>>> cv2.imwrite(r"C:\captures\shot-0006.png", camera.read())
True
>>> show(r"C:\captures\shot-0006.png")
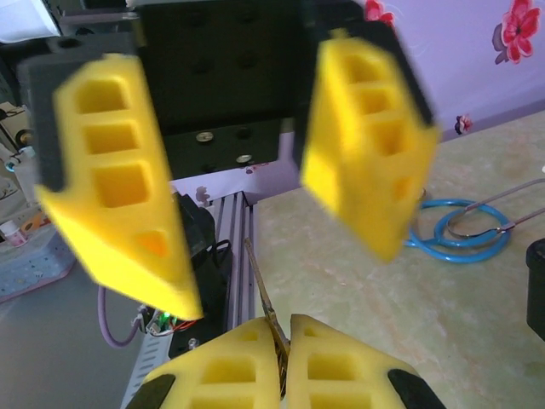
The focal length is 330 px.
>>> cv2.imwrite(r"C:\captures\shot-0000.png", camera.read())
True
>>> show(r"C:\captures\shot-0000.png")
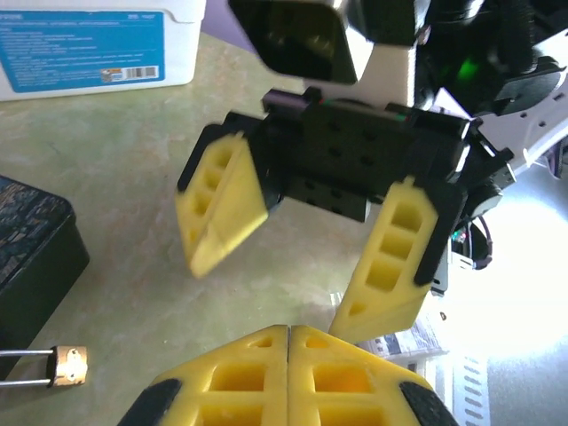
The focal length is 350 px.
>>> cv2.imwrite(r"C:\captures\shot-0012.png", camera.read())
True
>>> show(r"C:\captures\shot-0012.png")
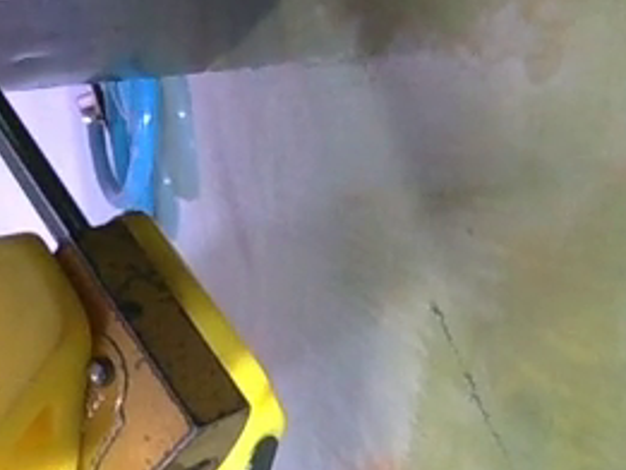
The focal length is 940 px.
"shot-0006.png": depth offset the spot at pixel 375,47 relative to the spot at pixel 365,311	-26.6 centimetres
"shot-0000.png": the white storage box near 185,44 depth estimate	47.2 centimetres
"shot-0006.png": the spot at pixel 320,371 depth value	7.3 centimetres
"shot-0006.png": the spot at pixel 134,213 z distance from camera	6.9 centimetres
